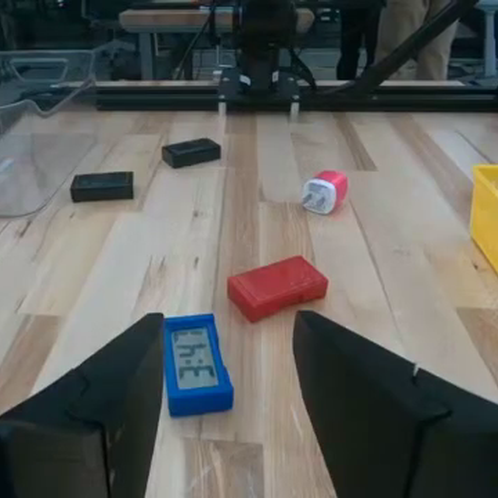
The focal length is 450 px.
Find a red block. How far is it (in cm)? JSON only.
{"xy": [288, 282], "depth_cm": 30.8}
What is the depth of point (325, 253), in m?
0.365
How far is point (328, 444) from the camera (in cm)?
8.6
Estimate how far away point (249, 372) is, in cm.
26.5
